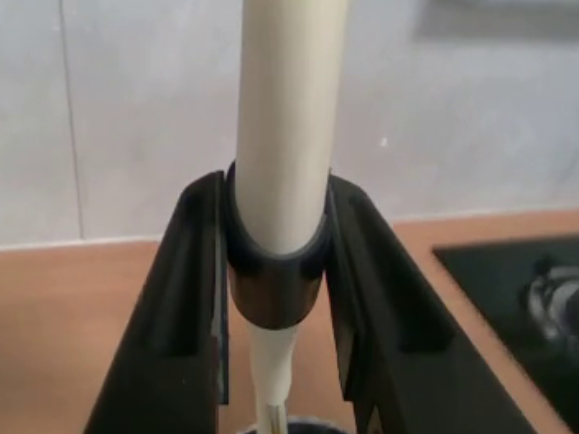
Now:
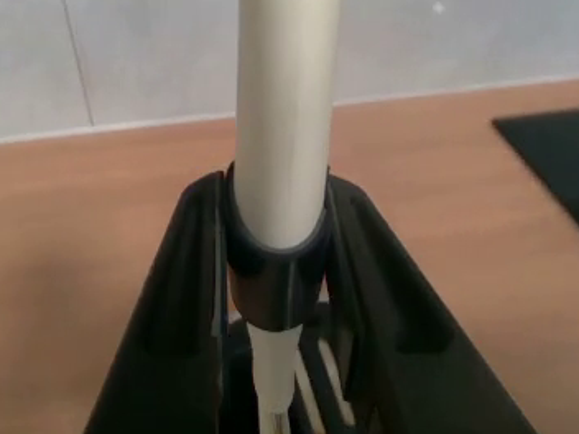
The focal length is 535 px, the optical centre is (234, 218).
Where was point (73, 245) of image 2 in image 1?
[66, 353]
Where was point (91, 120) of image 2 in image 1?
[82, 234]
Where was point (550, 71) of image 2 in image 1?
[477, 206]
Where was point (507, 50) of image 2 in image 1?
[442, 188]
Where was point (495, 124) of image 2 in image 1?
[434, 251]
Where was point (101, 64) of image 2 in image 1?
[97, 186]
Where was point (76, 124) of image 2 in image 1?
[67, 235]
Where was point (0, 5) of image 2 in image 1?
[16, 135]
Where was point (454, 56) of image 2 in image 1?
[399, 191]
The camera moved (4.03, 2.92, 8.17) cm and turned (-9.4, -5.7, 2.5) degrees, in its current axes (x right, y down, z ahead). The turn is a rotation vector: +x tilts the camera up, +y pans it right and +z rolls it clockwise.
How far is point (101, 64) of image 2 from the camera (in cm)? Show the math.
In image 1: (97, 186)
Lens distortion: small
Without the rotation = (97, 186) rotated by (9.4, 5.7, -2.5) degrees = (147, 103)
Disparity in x = 147 - 101 = 46 px
Pixels from centre = 147 - 234 = -87 px
Depth = (focal length * move right - pixels from centre * move ahead) / disparity = (535 * 4.03 - (-87) * 8.17) / 46 = (2156.05 - (-710.79)) / 46 = 2866.84 / 46 = 62.3 cm
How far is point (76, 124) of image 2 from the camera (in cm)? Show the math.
In image 1: (67, 235)
Lens distortion: small
Without the rotation = (67, 235) rotated by (9.4, 5.7, -2.5) degrees = (122, 153)
Disparity in x = 122 - 76 = 46 px
Pixels from centre = 122 - 234 = -112 px
Depth = (focal length * move right - pixels from centre * move ahead) / disparity = (535 * 4.03 - (-112) * 8.17) / 46 = (2156.05 - (-915.04)) / 46 = 3071.09 / 46 = 66.8 cm
